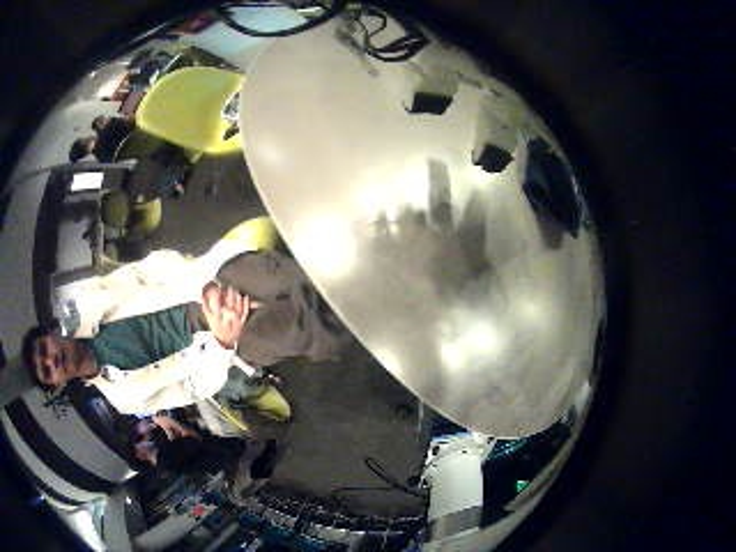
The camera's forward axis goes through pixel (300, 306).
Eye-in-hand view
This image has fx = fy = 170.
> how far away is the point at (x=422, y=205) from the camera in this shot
0.100 metres.
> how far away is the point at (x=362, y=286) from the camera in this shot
0.134 metres.
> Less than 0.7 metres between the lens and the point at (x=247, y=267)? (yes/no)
Yes.
